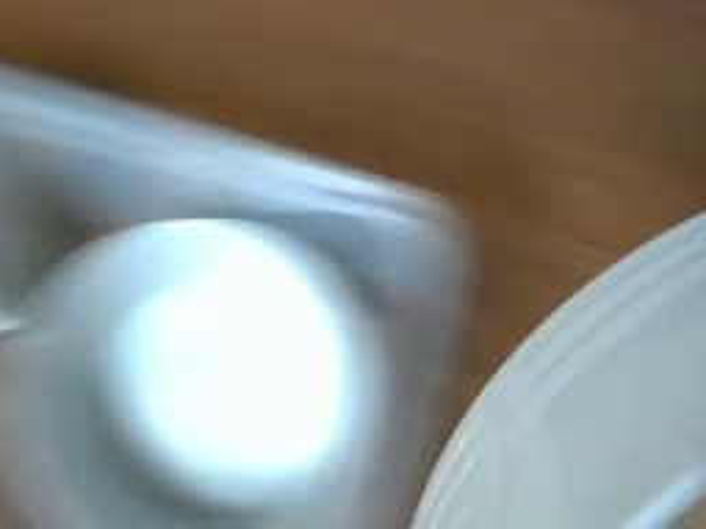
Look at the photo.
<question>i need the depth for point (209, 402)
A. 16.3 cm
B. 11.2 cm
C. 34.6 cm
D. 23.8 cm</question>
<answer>C</answer>
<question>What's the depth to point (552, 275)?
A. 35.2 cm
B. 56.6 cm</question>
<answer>A</answer>
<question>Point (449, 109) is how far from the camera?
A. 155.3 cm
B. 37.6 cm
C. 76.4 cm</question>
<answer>B</answer>
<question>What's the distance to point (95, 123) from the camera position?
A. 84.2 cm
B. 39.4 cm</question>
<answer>B</answer>
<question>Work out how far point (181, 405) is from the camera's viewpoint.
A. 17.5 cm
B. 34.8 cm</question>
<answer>B</answer>
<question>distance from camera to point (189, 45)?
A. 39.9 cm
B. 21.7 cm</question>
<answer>A</answer>
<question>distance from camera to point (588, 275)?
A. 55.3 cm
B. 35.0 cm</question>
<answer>B</answer>
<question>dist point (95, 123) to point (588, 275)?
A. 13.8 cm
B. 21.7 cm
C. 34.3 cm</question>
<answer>B</answer>
